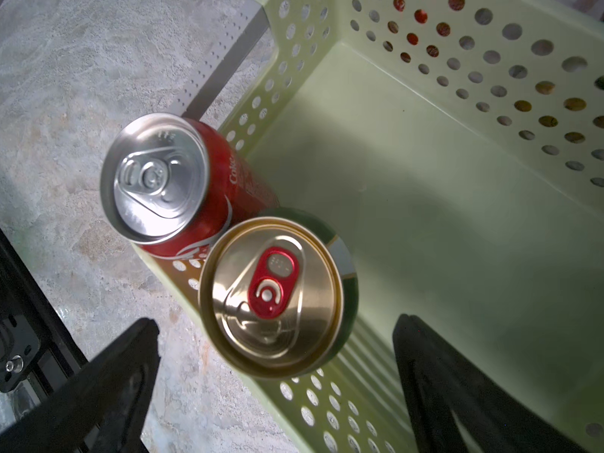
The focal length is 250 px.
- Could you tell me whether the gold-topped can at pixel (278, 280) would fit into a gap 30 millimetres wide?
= no
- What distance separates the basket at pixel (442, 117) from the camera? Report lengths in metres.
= 0.191
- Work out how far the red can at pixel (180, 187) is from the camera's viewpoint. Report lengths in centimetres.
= 10.5
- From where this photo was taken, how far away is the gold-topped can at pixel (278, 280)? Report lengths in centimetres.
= 8.9
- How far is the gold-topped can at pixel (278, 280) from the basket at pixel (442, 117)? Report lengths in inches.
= 7.3
